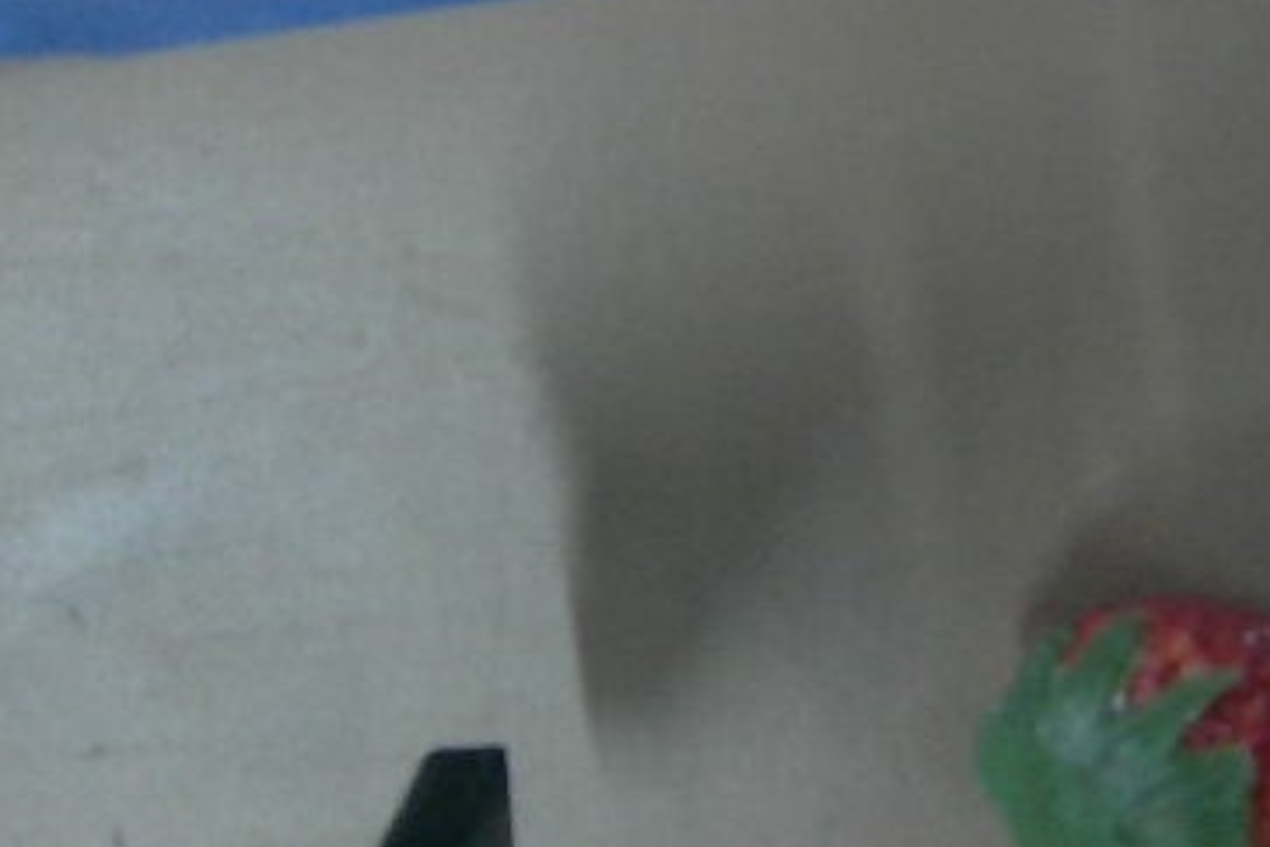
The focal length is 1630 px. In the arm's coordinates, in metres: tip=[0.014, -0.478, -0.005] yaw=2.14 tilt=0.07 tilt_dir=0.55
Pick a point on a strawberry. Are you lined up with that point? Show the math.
Strawberry: at (1173, 750)
Where the gripper would land: (937, 779)
Error right in the image ~ 0.018 m
Error up in the image ~ 0.017 m
Image right, in the arm's axes = (cos(yaw), sin(yaw)) = (cos(2.14), sin(2.14)) = (-0.539, 0.842)
Image up, in the arm's axes = (-sin(yaw), cos(yaw)) = (-0.842, -0.539)
Move = error right * image right + error up * image up = 0.018 * (-0.539, 0.842) + 0.017 * (-0.842, -0.539) = (-0.024, 0.006) m
Goal = tip + move = (0.014, -0.478) + (-0.024, 0.006) = (-0.010, -0.472) m
Distance to move = sqrt((-0.024)**2 + 0.006**2) = 0.025 m
Lined up (within 0.02 m)? 0.025 >= 0.02, so no
